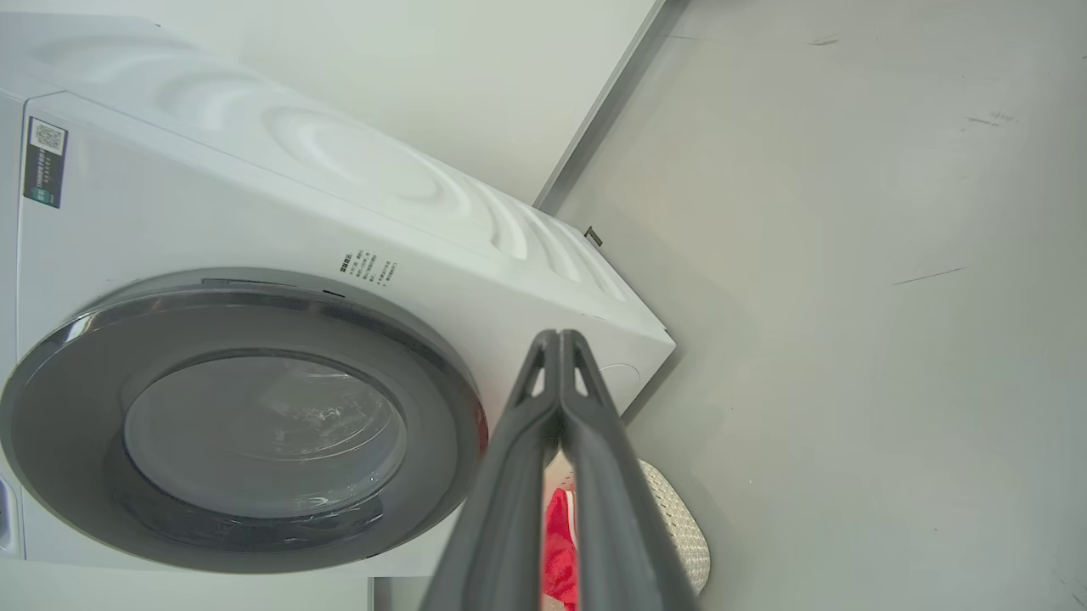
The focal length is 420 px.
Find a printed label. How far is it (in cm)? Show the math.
Pixel: (363, 264)
Opposite edges: (344, 257), (393, 275)
Apparent size = √((393 − 344)² + (275 − 257)²) = 52 px
Actual size ≈ 3.7 cm
Depth = focal length × actual size / apparent size = 420 × 3.7 / 52 = 29.9 cm
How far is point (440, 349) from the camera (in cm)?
34.9
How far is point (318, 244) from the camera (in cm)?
30.1
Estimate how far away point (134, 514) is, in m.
0.36
